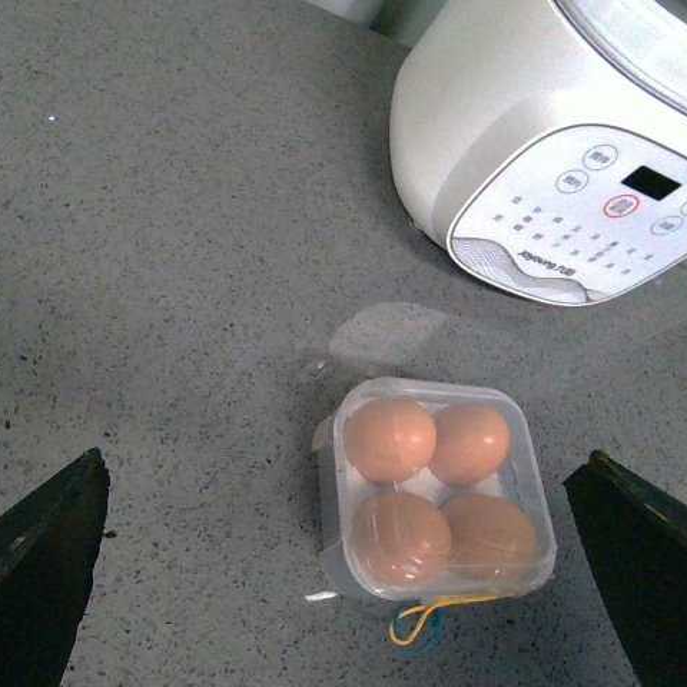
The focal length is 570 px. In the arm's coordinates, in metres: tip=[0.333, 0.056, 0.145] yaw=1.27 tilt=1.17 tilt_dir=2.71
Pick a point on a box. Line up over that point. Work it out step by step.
Box: pixel (332, 474)
Spot straight below the gripper: (167, 640)
Error right in the picture: about 0.066 m
Error up in the picture: about 0.074 m
Picture right, in the arm's axes = (cos(yaw), sin(yaw)) = (cos(1.27), sin(1.27)) = (0.296, 0.955)
Picture up, in the arm's axes = (-sin(yaw), cos(yaw)) = (-0.955, 0.296)
Move = error right * picture right + error up * picture up = 0.066 * (0.296, 0.955) + 0.074 * (-0.955, 0.296) = (-0.051, 0.085) m
Target = tip + move = (0.333, 0.056) + (-0.051, 0.085) = (0.282, 0.141) m
Distance to move = sqrt((-0.051)^2 + 0.085^2) = 0.099 m
Already lined up (within 0.02 m)? 0.099 >= 0.02, so no
